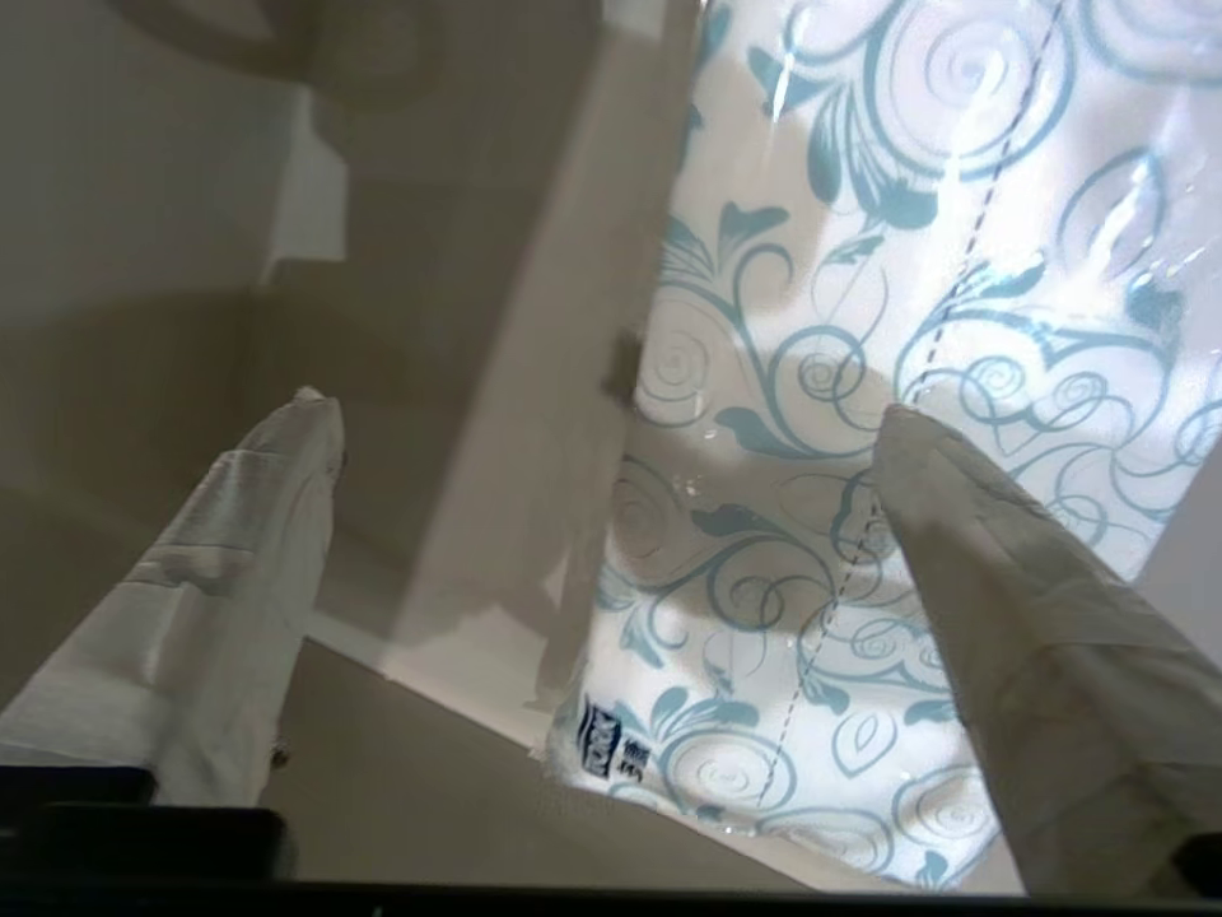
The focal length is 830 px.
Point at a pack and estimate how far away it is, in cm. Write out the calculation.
Pixel: (942, 254)
Opposite edges: (645, 341), (1203, 460)
Size in the image = sqrt((1203 - 645)**2 + (460 - 341)**2) = 571 px
Actual size ~ 9.9 cm
Distance from the camera = focal length * actual size / size in the image = 830 * 9.9 / 571 = 14.4 cm
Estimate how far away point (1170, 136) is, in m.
0.127
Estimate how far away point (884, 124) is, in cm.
13.1
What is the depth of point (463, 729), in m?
0.264
